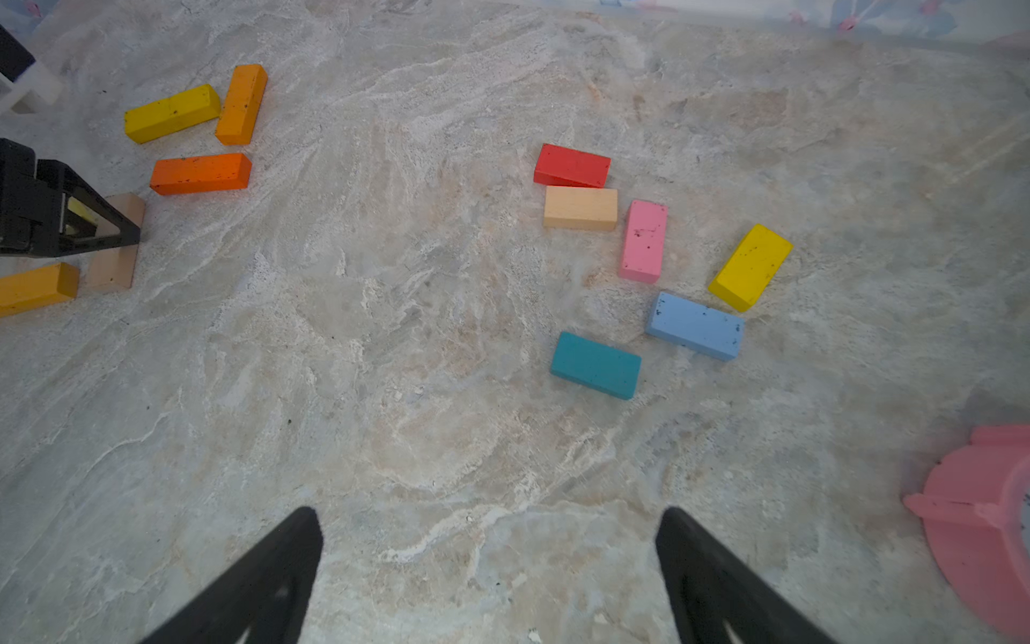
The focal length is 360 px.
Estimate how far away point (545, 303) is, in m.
0.293
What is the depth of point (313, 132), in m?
0.364
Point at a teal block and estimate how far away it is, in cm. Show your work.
Position in the image: (588, 363)
Edges: (554, 351), (637, 380)
Size in the image = √((637 − 554)² + (380 − 351)²) = 88 px
True size ≈ 6.1 cm
Distance = focal length × true size / size in the image = 360 × 6.1 / 88 = 25.0 cm
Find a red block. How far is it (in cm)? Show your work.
Position in the image: (566, 166)
Edges: (537, 162), (606, 178)
Size in the image = √((606 − 537)² + (178 − 162)²) = 71 px
True size ≈ 6.1 cm
Distance = focal length × true size / size in the image = 360 × 6.1 / 71 = 30.9 cm
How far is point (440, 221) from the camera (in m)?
0.323
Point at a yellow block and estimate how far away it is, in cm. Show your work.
Position in the image: (742, 280)
Edges: (726, 302), (774, 233)
Size in the image = √((774 − 726)² + (302 − 233)²) = 84 px
True size ≈ 6.6 cm
Distance = focal length × true size / size in the image = 360 × 6.6 / 84 = 28.3 cm
